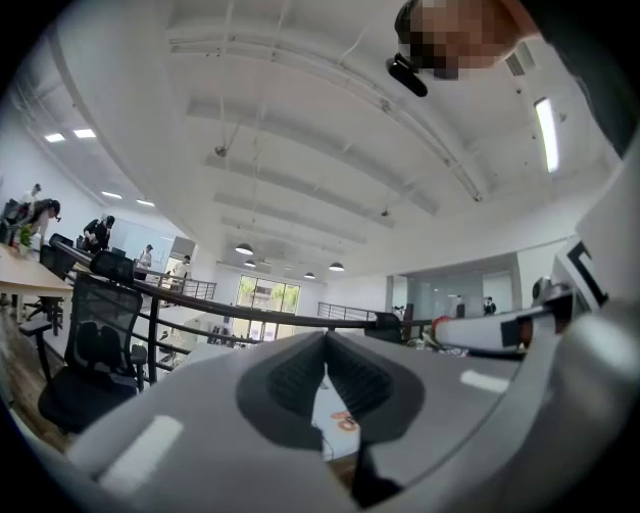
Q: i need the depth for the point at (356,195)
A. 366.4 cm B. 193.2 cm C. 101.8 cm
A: A
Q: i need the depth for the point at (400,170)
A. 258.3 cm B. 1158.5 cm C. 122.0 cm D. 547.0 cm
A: A
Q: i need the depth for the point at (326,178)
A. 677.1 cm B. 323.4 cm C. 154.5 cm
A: B
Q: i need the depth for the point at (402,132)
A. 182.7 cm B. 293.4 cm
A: A
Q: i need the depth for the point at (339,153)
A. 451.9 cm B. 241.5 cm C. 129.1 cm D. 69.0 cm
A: B
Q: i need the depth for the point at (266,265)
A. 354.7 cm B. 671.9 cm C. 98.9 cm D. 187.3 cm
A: B
